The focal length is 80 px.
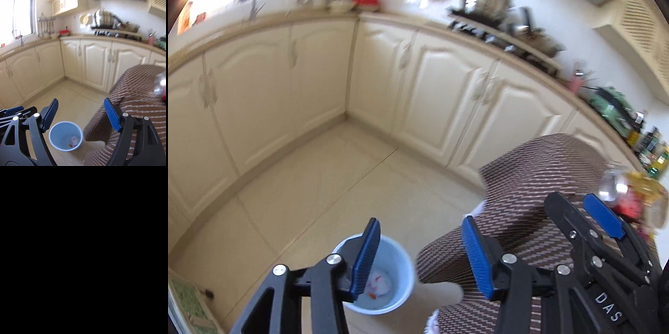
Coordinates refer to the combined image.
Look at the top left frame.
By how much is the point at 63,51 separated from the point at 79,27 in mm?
702

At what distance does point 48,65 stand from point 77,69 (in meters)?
0.440

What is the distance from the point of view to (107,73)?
881 millimetres

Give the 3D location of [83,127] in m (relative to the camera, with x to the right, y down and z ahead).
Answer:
(0.007, 0.470, 0.734)

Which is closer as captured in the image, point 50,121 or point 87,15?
point 50,121

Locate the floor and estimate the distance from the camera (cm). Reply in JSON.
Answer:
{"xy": [75, 102], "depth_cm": 103.5}

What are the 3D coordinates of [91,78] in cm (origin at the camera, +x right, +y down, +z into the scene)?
(11.7, -6.2, 107.9)

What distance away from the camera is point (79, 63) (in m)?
1.079

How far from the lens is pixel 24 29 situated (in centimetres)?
95.0

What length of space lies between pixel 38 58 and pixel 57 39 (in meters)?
0.420

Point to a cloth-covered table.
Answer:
(138, 108)

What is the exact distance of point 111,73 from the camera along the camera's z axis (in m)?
0.850

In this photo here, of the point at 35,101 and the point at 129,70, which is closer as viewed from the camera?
the point at 129,70

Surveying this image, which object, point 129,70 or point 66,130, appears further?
point 66,130

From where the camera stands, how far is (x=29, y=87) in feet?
2.982

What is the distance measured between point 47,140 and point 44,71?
0.914m

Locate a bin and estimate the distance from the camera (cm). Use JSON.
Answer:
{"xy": [66, 136], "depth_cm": 61.2}

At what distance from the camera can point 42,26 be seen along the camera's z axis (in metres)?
1.114

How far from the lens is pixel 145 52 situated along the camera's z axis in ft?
1.620

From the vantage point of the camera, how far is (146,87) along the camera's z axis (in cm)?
16.0
